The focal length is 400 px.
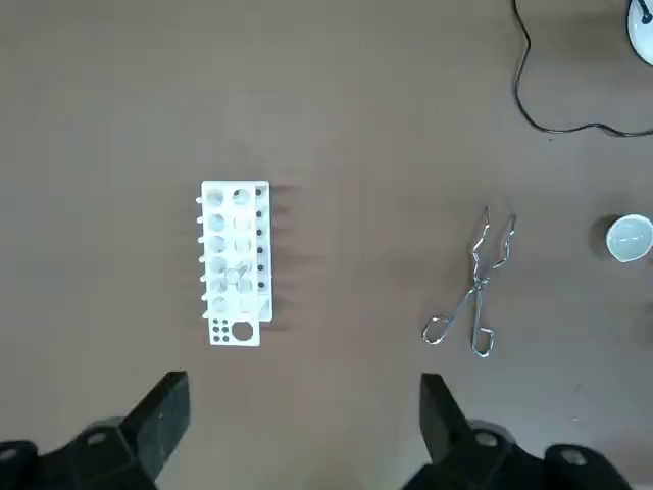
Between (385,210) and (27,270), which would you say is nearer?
(385,210)

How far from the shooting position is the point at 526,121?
0.556m

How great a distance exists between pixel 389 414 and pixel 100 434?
634 millimetres

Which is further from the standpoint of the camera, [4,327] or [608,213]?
[4,327]

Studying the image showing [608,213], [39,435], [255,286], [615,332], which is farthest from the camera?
[39,435]

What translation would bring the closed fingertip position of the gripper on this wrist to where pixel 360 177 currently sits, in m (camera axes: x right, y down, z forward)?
(0.056, -0.159, 0.430)

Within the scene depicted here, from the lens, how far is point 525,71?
21.36 inches

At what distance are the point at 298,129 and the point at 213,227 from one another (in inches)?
7.47

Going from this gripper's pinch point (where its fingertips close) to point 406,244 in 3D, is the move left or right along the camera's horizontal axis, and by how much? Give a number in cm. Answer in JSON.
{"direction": "right", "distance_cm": 12.7}

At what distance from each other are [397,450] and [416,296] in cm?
28.1

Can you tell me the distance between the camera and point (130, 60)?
0.569 metres

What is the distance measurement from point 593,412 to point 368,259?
45.2 centimetres

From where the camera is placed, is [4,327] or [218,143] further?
[4,327]

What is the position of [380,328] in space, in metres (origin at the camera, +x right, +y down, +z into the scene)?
(0.083, 0.124, 0.634)

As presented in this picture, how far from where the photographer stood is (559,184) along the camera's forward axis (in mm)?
572

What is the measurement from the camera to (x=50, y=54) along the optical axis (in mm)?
573

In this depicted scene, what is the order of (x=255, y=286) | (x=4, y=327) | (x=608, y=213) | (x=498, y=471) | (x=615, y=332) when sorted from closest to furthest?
1. (x=498, y=471)
2. (x=255, y=286)
3. (x=608, y=213)
4. (x=615, y=332)
5. (x=4, y=327)

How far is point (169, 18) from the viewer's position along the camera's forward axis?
55.4cm

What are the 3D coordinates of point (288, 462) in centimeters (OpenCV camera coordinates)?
(-7.1, 37.6, 69.7)

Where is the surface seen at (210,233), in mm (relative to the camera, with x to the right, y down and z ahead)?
(-154, -23, 518)

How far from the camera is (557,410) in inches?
25.48

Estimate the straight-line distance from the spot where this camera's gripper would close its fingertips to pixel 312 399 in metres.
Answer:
0.550

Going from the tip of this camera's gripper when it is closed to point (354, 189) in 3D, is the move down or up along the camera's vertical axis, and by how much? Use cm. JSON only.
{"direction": "up", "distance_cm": 14.2}

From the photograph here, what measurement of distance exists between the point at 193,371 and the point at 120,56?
0.501m

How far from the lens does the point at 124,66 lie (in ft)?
1.874

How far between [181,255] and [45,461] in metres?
0.556

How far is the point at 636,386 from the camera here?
2.068 ft
